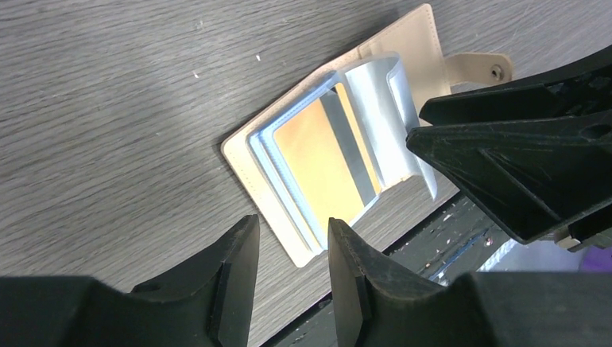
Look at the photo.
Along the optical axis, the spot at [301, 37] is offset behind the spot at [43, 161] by 6 centimetres.
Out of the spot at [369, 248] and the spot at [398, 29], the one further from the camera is the spot at [398, 29].
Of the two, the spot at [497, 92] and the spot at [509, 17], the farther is the spot at [509, 17].
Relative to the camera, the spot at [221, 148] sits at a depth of 17 centimetres.
